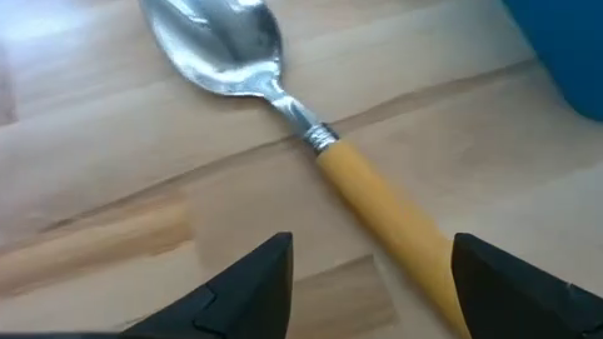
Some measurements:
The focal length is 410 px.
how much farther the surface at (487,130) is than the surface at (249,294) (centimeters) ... 8
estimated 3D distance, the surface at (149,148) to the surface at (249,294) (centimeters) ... 9
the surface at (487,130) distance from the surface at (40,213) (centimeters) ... 16
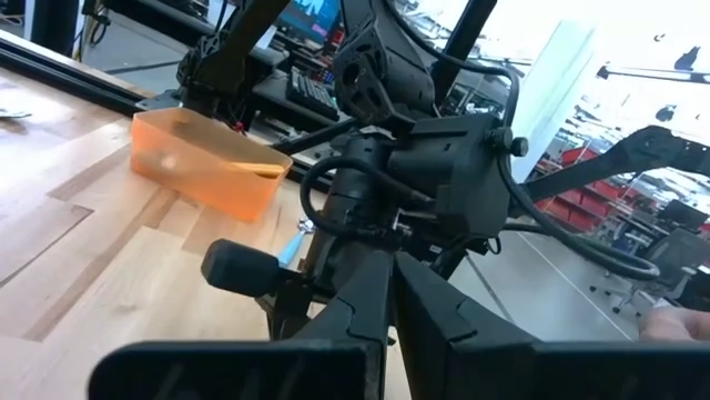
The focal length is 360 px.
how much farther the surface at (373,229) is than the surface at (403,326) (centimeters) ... 16
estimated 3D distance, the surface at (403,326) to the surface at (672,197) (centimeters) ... 535
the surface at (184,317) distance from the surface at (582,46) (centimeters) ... 442
